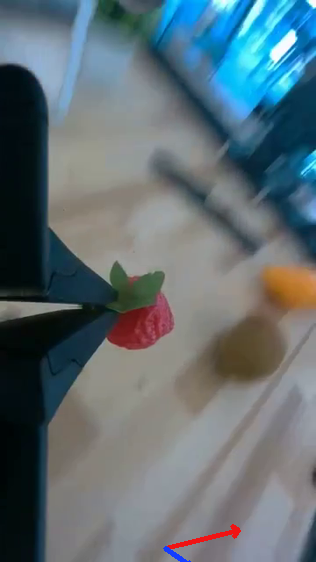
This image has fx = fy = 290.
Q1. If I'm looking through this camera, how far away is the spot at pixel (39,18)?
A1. 42.7 cm

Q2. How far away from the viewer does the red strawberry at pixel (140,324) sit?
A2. 11.8 cm

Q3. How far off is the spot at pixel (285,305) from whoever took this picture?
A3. 38.5 cm

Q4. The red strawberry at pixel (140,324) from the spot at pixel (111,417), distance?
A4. 13.8 cm

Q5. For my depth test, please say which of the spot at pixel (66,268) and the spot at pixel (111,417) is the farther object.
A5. the spot at pixel (111,417)

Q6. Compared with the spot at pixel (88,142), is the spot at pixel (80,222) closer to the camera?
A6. yep

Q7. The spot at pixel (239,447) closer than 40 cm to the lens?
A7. yep

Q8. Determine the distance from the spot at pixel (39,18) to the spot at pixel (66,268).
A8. 56.0 cm

